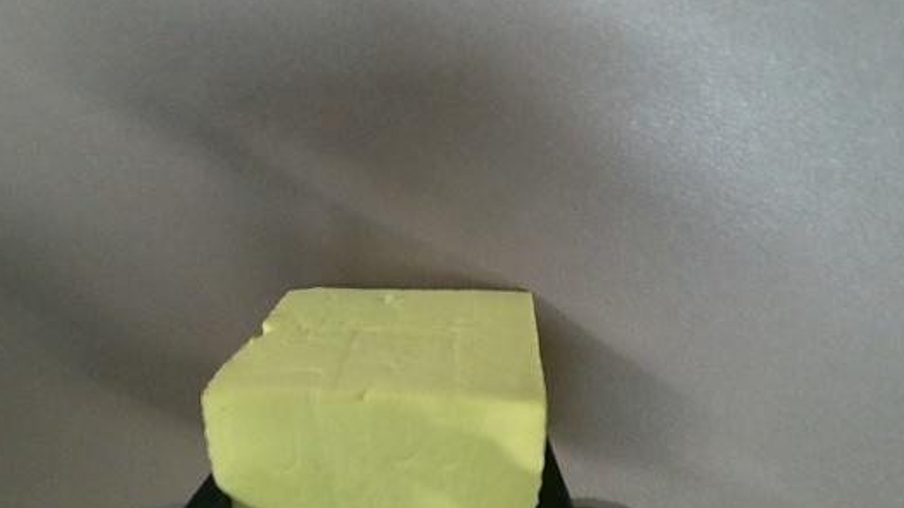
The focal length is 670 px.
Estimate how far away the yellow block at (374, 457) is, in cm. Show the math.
Physical size ≈ 5.9 cm
Endpoints: (211, 457), (541, 457)
Size in the image = 541 - 211 = 330 px
Distance = focal length * physical size / size in the image = 670 * 5.9 / 330 = 12.0 cm
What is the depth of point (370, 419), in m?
0.117
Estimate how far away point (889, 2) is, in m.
0.142
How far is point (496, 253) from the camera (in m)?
0.165
